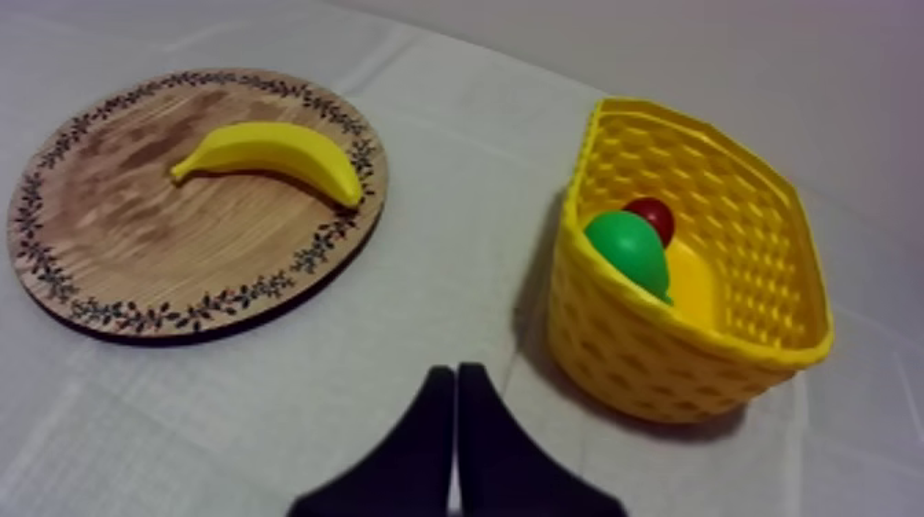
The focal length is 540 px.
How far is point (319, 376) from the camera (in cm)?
28.1
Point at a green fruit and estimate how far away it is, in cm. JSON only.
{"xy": [629, 248], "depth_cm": 33.5}
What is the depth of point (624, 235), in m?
0.34
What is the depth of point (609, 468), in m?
0.28
